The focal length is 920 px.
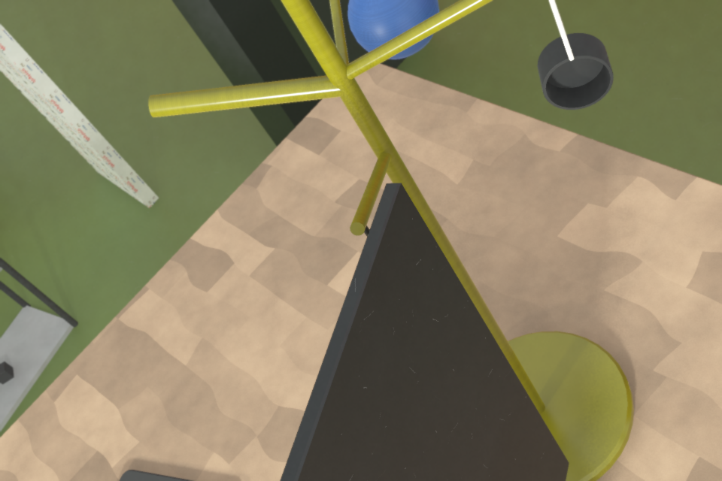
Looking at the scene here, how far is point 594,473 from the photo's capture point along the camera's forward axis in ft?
2.432

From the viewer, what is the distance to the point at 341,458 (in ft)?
1.273

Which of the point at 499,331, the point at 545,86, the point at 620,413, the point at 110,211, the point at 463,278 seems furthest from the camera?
the point at 110,211

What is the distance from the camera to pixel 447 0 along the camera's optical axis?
101.51 inches

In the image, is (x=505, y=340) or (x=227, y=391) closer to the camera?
(x=505, y=340)

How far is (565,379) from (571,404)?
0.084 feet

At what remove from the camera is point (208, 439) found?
94.4 centimetres

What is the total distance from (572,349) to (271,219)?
0.432 metres

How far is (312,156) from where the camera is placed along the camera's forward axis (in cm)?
114.3

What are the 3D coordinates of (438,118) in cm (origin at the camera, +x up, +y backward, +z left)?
(14.4, -108.9, -9.1)

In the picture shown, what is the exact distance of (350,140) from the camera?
1131 millimetres

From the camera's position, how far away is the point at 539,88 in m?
2.216

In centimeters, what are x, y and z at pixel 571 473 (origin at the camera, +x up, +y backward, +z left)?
(-18.9, -74.8, -17.1)

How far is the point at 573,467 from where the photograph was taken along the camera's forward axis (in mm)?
750

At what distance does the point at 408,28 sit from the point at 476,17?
1904 mm

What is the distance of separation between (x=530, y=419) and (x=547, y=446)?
0.042 meters

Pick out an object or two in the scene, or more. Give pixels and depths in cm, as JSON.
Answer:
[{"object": "cap", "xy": [575, 74], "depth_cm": 53.1}]

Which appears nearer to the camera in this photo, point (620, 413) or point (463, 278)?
point (463, 278)
